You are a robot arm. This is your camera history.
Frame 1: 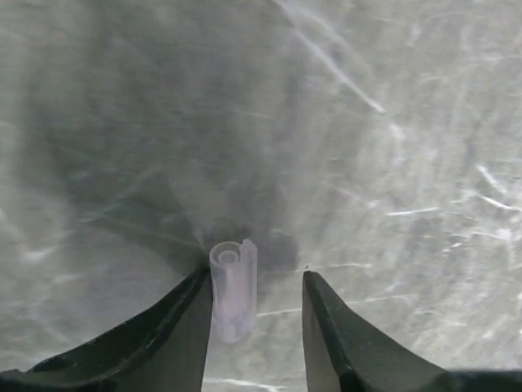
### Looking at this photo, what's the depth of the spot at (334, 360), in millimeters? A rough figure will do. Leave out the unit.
76

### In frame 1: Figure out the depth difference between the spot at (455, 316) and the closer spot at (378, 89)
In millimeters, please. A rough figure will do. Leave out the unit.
95

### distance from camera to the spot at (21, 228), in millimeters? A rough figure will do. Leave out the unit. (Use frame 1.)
119

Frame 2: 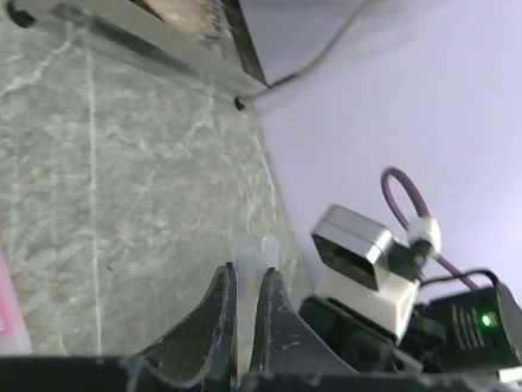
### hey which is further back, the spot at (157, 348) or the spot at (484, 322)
spot at (484, 322)

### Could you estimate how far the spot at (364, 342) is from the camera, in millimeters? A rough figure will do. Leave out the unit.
244

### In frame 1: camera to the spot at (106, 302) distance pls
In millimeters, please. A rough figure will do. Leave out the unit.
144

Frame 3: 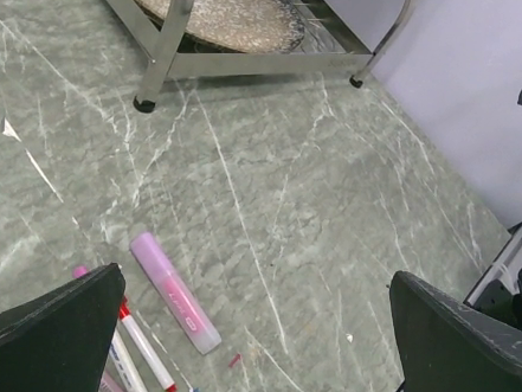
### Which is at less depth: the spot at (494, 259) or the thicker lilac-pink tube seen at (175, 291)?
thicker lilac-pink tube seen at (175, 291)

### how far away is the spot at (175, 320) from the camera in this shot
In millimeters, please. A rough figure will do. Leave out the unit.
399

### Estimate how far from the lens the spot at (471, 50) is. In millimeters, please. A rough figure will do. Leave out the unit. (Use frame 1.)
124

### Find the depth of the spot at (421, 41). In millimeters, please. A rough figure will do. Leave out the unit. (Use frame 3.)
795

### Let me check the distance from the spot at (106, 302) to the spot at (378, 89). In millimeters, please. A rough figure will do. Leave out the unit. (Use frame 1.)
102

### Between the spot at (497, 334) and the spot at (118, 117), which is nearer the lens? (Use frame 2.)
spot at (497, 334)

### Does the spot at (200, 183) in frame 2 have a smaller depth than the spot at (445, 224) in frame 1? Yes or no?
no

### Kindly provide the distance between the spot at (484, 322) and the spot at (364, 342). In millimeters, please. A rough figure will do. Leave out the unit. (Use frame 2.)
96

